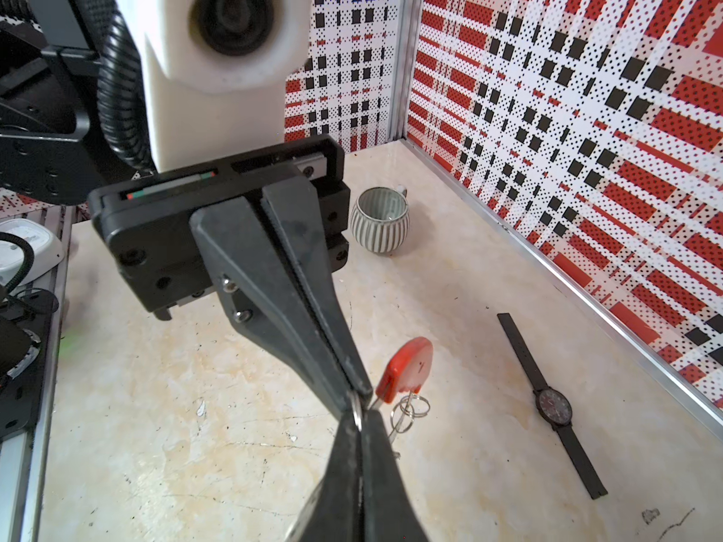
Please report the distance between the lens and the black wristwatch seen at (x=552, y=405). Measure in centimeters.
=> 38.1
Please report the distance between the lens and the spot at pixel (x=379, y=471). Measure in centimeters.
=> 6.9
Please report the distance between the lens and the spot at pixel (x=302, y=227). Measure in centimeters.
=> 11.3
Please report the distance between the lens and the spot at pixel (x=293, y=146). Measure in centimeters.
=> 13.2
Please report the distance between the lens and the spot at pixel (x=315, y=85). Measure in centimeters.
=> 65.5
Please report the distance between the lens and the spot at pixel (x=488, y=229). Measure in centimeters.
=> 58.3
